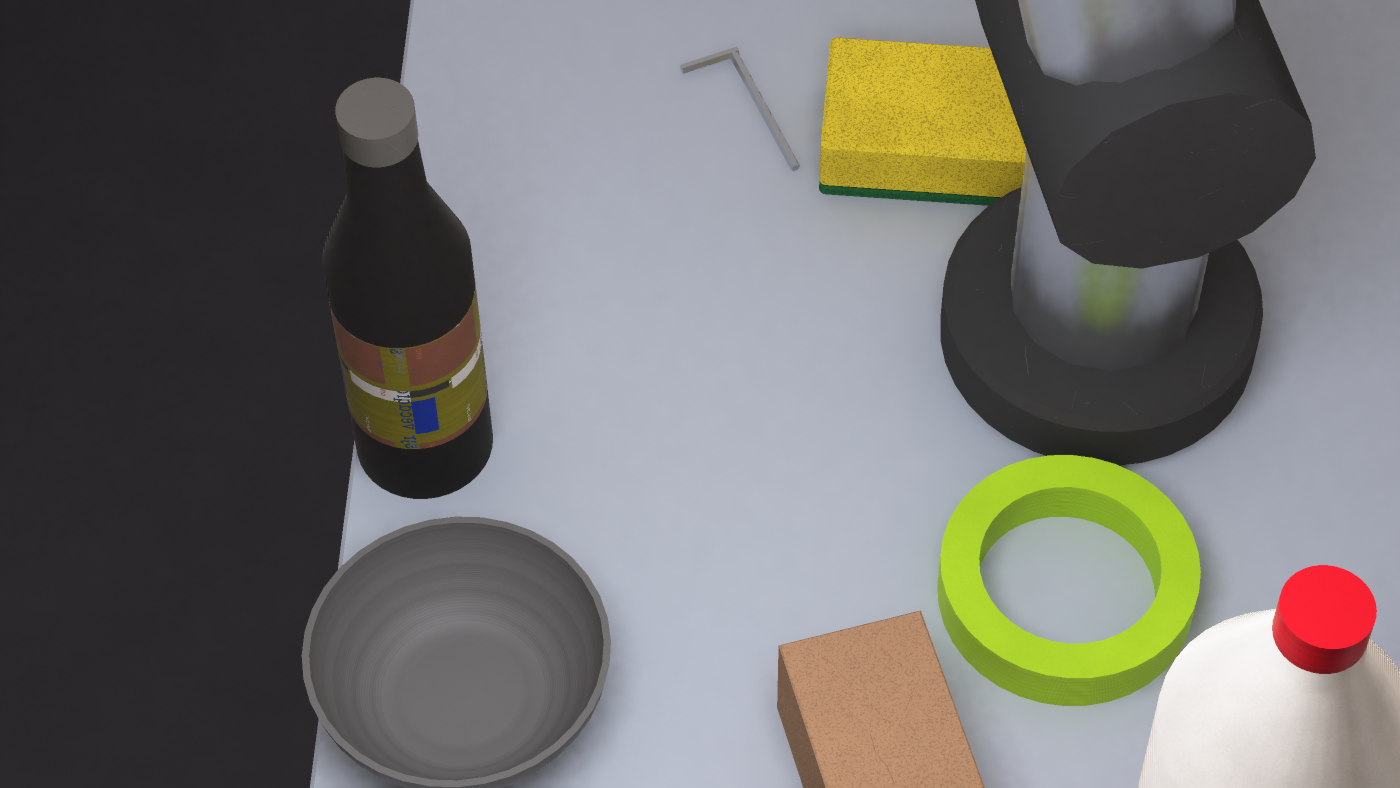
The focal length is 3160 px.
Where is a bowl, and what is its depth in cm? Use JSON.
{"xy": [456, 654], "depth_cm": 132.3}
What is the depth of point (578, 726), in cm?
126.1
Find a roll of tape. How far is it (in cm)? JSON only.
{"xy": [1087, 500], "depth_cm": 134.9}
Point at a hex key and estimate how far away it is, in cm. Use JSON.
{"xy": [753, 93], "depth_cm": 148.9}
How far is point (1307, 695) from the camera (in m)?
0.993
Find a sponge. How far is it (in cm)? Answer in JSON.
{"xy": [918, 124], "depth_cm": 143.6}
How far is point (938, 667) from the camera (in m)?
1.260
